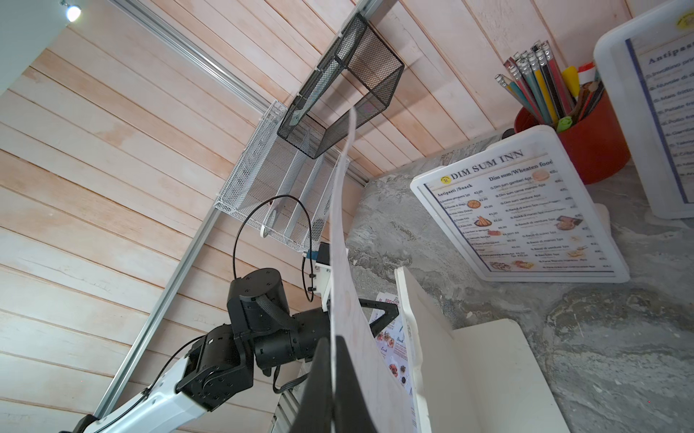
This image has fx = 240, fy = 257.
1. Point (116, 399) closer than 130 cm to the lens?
yes
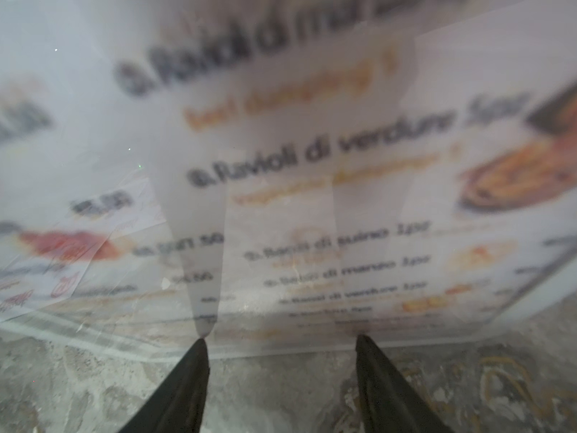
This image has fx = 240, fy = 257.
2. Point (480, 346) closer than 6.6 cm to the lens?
no
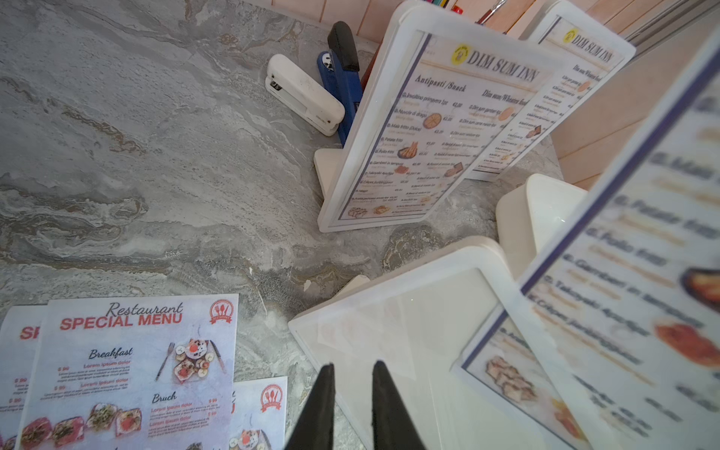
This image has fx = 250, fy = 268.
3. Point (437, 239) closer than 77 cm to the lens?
yes
